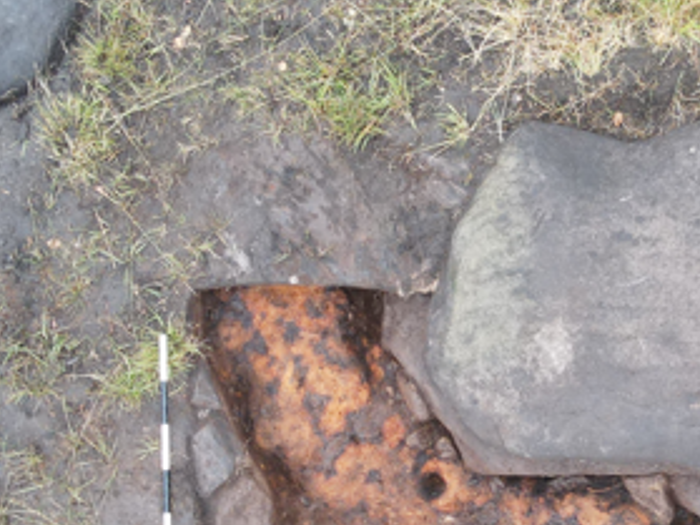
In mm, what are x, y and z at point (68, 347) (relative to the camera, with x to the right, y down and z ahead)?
(-637, 204, 2715)

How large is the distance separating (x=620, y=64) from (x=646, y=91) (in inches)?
3.4

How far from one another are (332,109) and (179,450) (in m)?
0.86

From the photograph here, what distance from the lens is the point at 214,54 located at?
267 centimetres

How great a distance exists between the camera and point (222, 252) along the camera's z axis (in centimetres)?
262

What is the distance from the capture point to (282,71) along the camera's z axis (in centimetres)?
262

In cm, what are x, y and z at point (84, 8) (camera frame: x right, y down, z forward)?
(-60, -59, 277)

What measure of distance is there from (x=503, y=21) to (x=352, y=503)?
1190 millimetres

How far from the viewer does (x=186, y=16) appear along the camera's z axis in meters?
2.70

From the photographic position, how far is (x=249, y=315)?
2711mm

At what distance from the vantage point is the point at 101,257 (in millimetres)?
2701

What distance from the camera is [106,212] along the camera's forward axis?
8.88ft

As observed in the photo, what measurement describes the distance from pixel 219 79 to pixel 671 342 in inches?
47.5

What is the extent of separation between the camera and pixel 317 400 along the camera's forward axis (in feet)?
8.77

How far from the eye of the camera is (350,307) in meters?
2.68

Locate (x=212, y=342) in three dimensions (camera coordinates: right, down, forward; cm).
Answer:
(-32, 19, 270)

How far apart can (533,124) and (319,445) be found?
3.01 ft

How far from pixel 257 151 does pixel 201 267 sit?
30 centimetres
